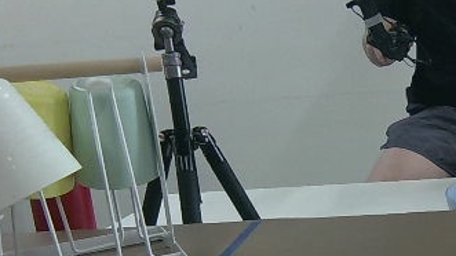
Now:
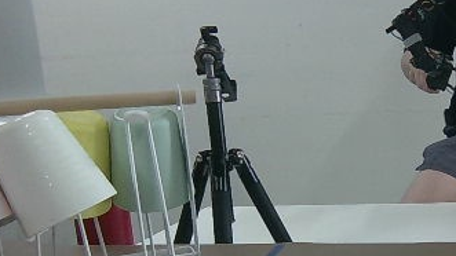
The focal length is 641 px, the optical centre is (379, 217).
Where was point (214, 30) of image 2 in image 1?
[171, 2]
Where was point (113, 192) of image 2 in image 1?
[78, 166]
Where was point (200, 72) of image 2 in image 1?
[158, 47]
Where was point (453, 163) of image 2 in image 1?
[419, 140]
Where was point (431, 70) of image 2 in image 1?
[388, 47]
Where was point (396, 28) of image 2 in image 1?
[356, 3]
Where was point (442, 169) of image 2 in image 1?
[408, 147]
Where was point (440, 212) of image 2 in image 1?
[409, 189]
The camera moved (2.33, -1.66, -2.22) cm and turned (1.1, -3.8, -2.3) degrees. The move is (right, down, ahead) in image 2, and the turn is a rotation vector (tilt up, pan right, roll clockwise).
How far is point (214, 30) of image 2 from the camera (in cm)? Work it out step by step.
Match in image 1: (171, 2)
Lens distortion: small
Corrected for the turn = (171, 2) rotated by (-1.1, 3.8, 2.3) degrees = (226, 12)
Disparity in y = 12 − 30 = -18 px
Pixels from centre = 12 − 217 = -205 px
Depth = (focal length × move down − pixels from centre × move ahead) ÷ disparity = (641 × (-1.66) − (-205) × (-2.22)) ÷ (-18) = (-1064.06 − 455.1) ÷ (-18) = -1519.16 ÷ (-18) = 84.4 cm
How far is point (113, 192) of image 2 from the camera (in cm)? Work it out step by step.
Match in image 1: (78, 166)
Lens distortion: small
Corrected for the turn = (78, 166) rotated by (-1.1, 3.8, 2.3) degrees = (131, 169)
Disparity in y = 169 − 192 = -23 px
Pixels from centre = 169 − 217 = -48 px
Depth = (focal length × move down − pixels from centre × move ahead) ÷ disparity = (641 × (-1.66) − (-48) × (-2.22)) ÷ (-23) = (-1064.06 − 106.56) ÷ (-23) = -1170.62 ÷ (-23) = 50.9 cm
